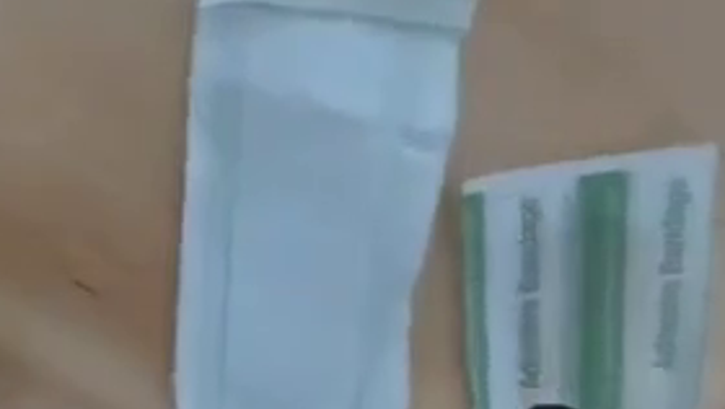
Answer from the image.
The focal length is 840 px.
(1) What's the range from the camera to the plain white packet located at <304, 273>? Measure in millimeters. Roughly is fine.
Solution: 113 millimetres.
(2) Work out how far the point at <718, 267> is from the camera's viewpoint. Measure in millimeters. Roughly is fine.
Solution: 128 millimetres.
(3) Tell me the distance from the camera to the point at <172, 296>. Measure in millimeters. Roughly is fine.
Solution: 110 millimetres.
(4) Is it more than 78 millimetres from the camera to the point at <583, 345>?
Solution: Yes.
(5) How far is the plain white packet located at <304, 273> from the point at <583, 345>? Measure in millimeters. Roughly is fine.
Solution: 42 millimetres.
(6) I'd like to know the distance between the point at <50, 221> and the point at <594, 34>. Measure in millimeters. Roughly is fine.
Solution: 73 millimetres.
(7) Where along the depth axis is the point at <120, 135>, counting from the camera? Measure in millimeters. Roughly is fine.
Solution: 104 millimetres.
